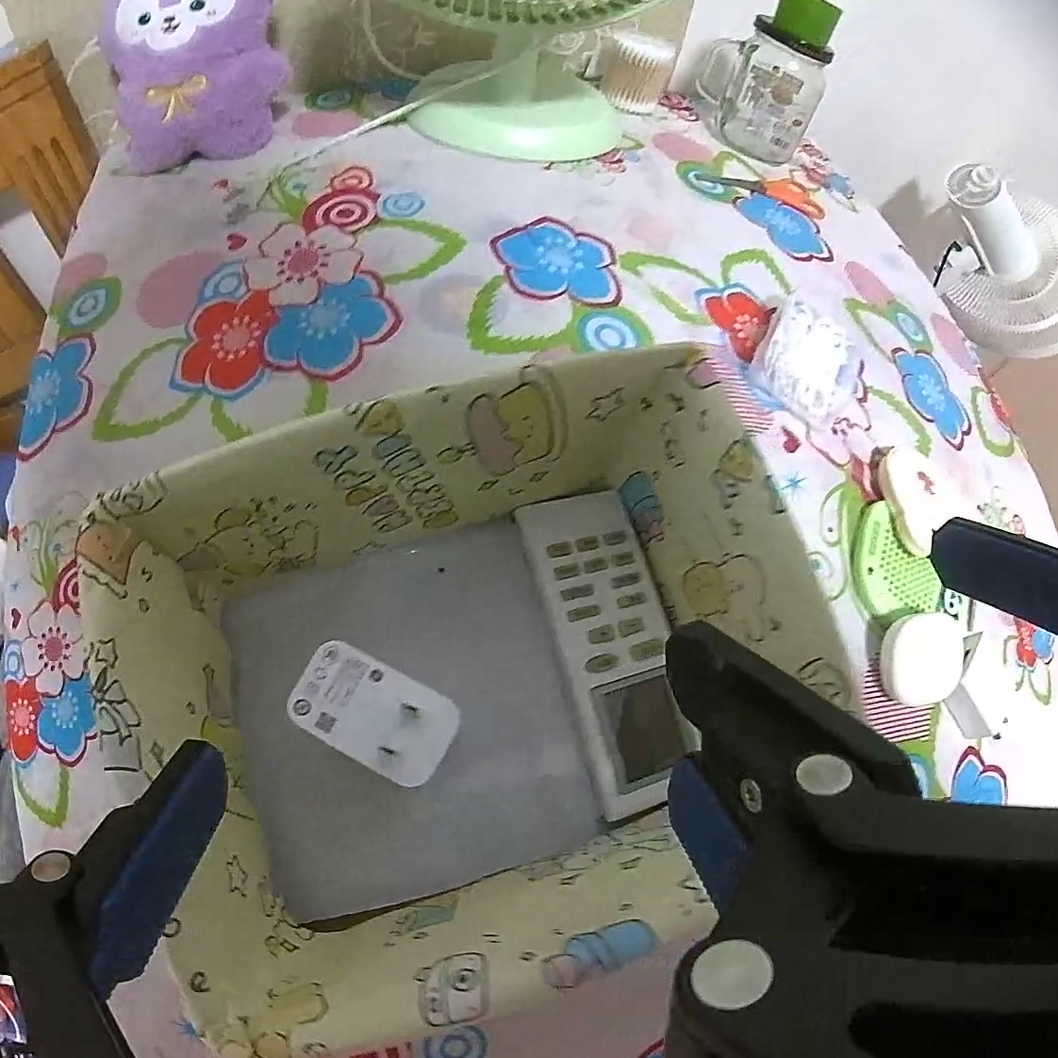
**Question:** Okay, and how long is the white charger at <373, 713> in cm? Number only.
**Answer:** 4.7

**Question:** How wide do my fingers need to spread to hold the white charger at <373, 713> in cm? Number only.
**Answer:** 2.9

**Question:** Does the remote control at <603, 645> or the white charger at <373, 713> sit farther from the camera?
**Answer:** remote control

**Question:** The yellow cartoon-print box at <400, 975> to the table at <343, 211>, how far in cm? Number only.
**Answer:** 38.5

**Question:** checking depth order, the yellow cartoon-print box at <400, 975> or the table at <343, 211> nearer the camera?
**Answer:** yellow cartoon-print box

